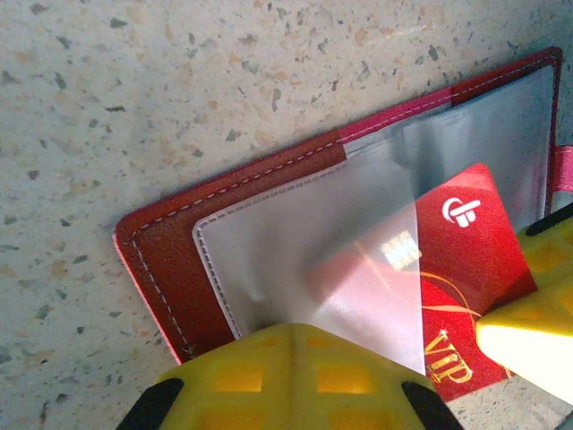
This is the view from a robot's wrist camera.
straight-line distance the surface at (34,236) to the surface at (364,171) - 7.5 cm
red VIP credit card (x, y) - (470,255)
